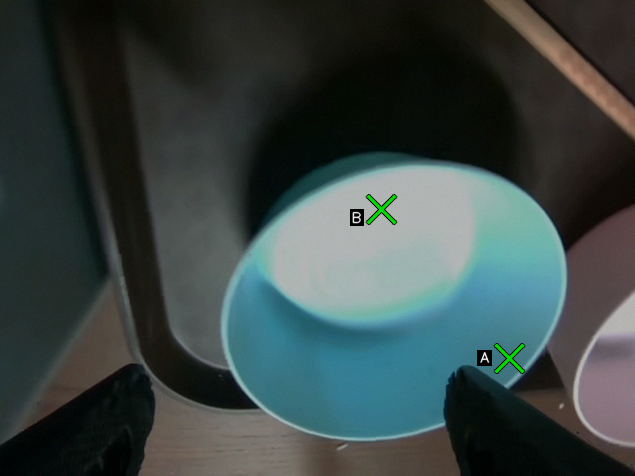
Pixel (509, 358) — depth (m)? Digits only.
0.17
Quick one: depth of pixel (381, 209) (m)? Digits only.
0.18
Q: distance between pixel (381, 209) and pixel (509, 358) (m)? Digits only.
0.08
